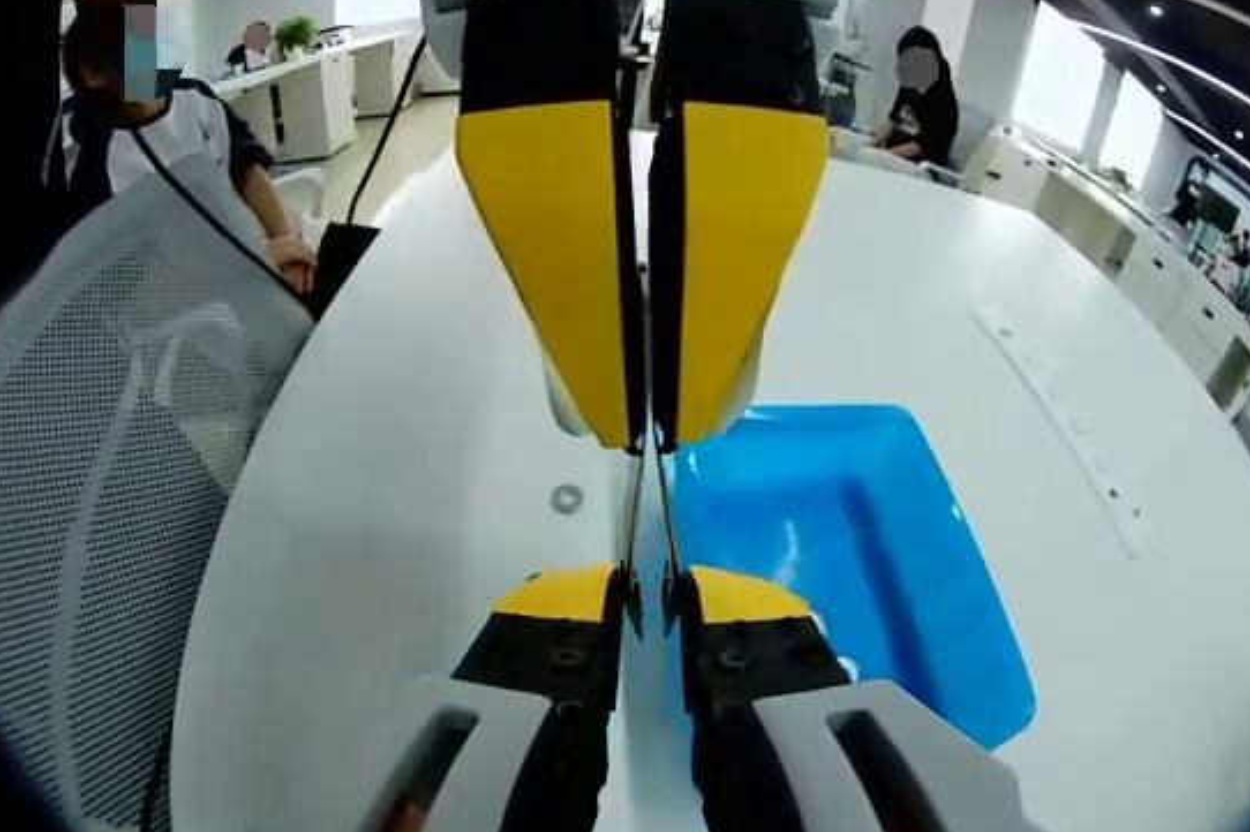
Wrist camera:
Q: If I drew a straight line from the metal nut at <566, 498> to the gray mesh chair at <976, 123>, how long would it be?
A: Somewhere around 2.403 m.
